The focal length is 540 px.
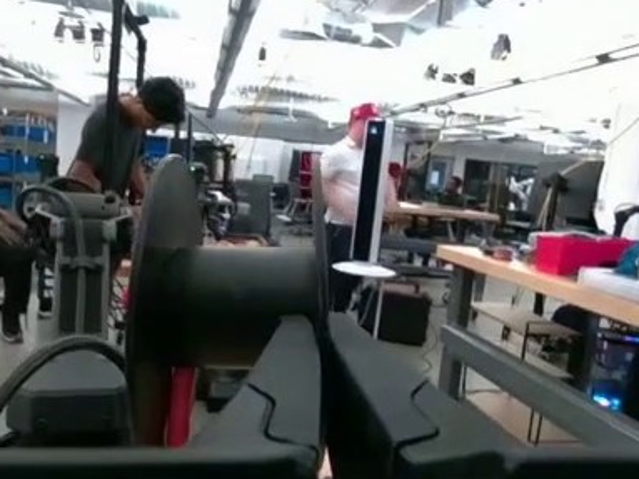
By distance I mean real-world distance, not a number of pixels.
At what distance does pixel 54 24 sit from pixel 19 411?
613.6cm

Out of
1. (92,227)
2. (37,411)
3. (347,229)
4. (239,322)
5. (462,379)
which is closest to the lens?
(239,322)

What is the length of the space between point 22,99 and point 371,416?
6.25 m

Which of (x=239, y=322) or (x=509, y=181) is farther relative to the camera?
(x=509, y=181)

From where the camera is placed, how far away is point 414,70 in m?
5.95

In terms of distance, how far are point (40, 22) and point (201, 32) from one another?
5.443ft

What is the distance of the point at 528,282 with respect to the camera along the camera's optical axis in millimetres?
1639

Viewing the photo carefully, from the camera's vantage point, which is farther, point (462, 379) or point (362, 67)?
point (362, 67)

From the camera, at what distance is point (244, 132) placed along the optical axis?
18.847ft

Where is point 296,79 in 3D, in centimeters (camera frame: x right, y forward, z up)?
(-26.5, 575.5, 170.1)

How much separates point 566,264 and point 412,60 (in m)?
4.80

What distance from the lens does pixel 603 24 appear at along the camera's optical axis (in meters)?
5.32

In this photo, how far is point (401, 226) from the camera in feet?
18.43

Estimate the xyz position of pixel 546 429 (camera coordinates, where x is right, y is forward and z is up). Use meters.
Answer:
(0.732, 1.825, -0.621)

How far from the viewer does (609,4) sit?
5.18 metres

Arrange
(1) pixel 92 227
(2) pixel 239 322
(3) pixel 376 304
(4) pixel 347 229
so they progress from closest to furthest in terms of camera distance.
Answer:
(2) pixel 239 322
(1) pixel 92 227
(4) pixel 347 229
(3) pixel 376 304

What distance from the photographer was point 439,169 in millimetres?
5986

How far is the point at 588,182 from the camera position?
389.8 cm

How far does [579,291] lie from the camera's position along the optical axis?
1.43 meters

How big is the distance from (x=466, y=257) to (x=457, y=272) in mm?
167

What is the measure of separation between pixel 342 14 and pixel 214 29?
1.38 metres

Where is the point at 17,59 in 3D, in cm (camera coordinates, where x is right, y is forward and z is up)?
(-309.7, 521.4, 185.4)
